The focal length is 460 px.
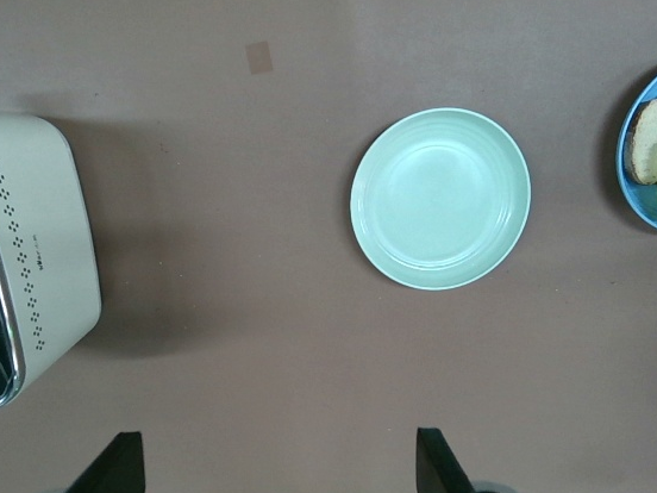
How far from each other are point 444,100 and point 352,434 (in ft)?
1.388

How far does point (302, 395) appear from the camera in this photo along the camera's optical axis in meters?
0.578

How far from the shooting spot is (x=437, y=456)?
0.415 ft

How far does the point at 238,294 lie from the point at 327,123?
221mm

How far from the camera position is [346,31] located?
489mm

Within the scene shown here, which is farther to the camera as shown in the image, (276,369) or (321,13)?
(276,369)

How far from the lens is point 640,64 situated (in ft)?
1.694

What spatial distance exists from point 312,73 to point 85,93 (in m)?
0.242

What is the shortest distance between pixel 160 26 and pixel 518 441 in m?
0.663

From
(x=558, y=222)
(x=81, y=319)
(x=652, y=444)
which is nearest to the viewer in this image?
(x=81, y=319)

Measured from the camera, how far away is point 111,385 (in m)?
0.558

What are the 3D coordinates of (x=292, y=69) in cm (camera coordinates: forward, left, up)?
(49.3, 3.9, 18.6)

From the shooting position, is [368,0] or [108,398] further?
[108,398]

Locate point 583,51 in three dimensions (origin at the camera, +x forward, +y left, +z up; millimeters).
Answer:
(509, -273, 208)

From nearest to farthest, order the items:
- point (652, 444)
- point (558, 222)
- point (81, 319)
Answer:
point (81, 319) < point (558, 222) < point (652, 444)

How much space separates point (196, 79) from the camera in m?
0.489

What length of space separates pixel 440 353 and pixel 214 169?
13.82 inches

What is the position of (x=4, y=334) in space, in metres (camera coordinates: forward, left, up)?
(0.351, 0.257, -0.069)

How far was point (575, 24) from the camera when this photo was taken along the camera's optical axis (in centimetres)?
50.3

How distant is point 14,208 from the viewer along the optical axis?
0.369 m

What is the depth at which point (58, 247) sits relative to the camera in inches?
16.79

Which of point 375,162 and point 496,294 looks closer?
point 375,162

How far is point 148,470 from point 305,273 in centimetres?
34.4
